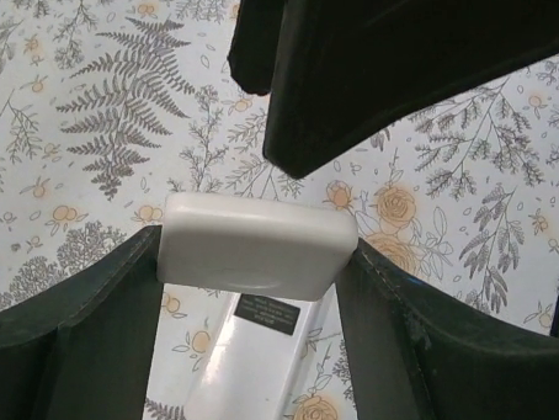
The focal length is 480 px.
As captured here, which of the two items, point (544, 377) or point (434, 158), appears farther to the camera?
point (434, 158)

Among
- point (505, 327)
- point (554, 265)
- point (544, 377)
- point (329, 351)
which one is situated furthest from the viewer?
point (554, 265)

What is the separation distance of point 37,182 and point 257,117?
16.5 centimetres

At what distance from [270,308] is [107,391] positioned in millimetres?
205

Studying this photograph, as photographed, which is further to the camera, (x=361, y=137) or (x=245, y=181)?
(x=245, y=181)

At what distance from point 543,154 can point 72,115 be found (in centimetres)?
34.6

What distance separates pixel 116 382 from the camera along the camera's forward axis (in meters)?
0.098

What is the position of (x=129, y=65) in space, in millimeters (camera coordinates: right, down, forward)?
(-117, -113, 367)

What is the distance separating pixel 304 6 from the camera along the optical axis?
0.083 m

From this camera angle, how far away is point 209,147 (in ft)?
1.135

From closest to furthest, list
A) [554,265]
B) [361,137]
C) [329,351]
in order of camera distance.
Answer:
[361,137], [329,351], [554,265]

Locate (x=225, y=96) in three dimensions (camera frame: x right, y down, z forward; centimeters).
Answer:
(-4.1, -8.6, 36.0)

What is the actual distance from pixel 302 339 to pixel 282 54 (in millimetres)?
222

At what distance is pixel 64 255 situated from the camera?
319mm

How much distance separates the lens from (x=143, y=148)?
0.345m

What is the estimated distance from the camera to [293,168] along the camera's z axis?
0.361 ft

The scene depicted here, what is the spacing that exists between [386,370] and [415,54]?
6.0 centimetres

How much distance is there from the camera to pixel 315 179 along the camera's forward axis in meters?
0.340

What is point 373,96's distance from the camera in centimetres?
9.8

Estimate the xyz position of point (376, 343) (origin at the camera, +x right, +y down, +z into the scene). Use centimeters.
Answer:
(2.0, 2.7, 10.1)

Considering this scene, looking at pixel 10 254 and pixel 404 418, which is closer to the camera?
pixel 404 418

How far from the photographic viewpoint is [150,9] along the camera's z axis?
384 mm

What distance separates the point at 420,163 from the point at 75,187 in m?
0.245
